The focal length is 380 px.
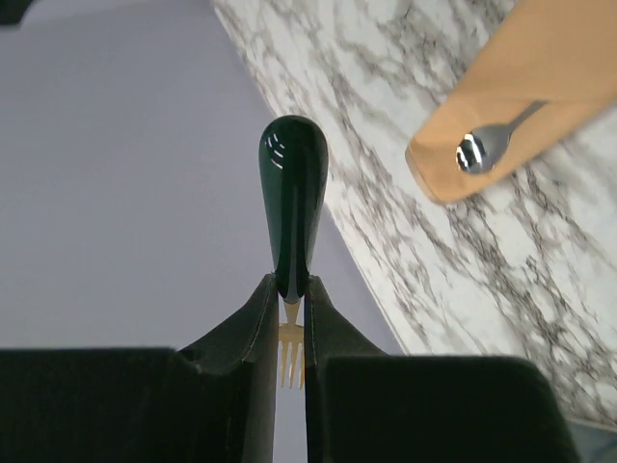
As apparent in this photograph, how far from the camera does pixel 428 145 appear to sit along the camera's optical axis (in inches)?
13.99

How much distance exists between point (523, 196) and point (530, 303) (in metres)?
0.113

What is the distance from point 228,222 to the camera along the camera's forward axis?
0.666 m

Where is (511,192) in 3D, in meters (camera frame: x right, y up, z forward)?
(0.174, 0.038, 0.326)

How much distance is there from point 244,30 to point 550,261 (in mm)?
616

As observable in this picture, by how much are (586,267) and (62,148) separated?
73.3 cm

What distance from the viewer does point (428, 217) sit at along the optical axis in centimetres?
44.3

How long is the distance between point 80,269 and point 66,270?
0.79 inches

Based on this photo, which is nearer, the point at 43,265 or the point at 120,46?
the point at 43,265

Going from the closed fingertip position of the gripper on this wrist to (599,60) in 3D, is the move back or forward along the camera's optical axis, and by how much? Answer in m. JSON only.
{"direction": "forward", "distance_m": 0.061}

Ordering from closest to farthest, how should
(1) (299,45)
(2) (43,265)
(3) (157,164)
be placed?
(1) (299,45) < (2) (43,265) < (3) (157,164)

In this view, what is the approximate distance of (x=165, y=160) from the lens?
0.664m

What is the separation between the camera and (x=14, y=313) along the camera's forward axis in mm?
546

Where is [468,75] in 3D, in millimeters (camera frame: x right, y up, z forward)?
(122, 125, 291)

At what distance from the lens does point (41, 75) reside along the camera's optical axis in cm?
64.4

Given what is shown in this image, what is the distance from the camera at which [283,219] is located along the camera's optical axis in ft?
0.332

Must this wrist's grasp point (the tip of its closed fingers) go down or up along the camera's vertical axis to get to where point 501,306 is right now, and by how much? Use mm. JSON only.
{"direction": "down", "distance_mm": 56}

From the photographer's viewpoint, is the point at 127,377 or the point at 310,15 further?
the point at 310,15

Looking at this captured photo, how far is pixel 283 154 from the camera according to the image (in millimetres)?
83

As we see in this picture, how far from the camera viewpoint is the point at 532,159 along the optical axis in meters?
0.295

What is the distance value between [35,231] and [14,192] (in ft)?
0.233

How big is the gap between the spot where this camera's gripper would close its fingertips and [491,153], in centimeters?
23.1

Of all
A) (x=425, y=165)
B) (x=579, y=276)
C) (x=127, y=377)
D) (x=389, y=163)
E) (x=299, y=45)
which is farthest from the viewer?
(x=299, y=45)

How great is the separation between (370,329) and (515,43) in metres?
0.527

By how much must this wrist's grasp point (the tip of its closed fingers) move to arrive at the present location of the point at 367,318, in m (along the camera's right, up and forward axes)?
(0.109, -0.131, 0.537)

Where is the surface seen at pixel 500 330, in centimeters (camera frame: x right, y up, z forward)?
(21.1, -10.5, 41.6)

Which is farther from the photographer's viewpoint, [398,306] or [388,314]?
[388,314]
